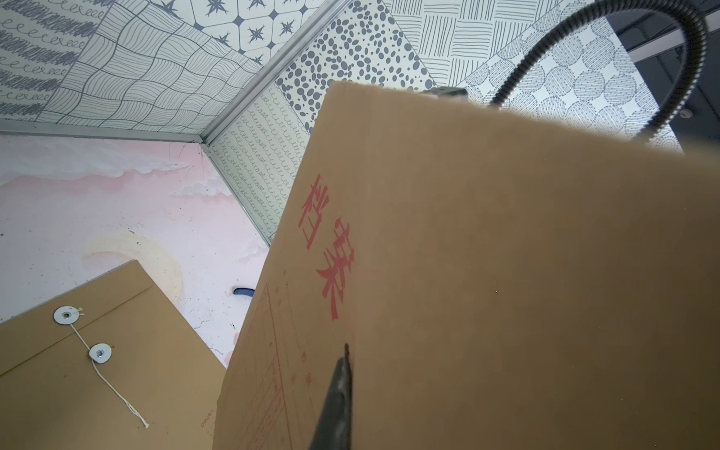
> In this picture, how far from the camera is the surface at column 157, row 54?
approximately 490 millimetres
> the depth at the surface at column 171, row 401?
approximately 398 millimetres
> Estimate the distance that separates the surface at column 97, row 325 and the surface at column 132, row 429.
approximately 135 millimetres
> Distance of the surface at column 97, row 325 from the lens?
approximately 369 millimetres
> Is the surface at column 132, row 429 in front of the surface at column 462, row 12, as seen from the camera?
yes
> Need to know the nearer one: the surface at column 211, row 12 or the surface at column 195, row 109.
the surface at column 211, row 12
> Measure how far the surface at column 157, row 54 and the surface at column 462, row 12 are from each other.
approximately 654 millimetres
